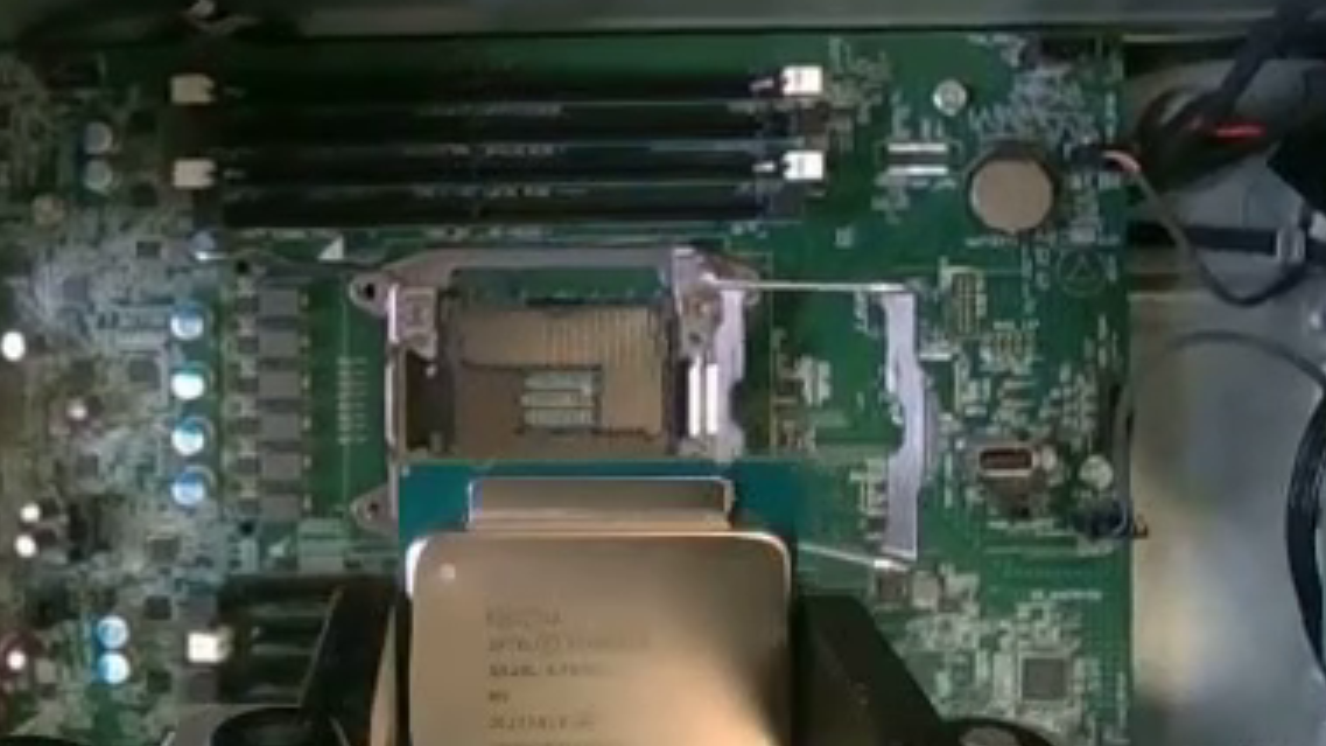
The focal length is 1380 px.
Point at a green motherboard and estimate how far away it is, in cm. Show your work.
Pixel: (183, 243)
Edge pixels: (2, 404), (1121, 400)
Size in pixels = sqrt((1121 - 2)^2 + (404 - 400)^2) = 1119 px
Actual size: about 28.1 cm
Distance from the camera = focal length * actual size / size in pixels = 1380 * 28.1 / 1119 = 34.7 cm
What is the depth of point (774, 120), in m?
0.332
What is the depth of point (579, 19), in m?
0.333
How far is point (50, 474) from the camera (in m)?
0.352
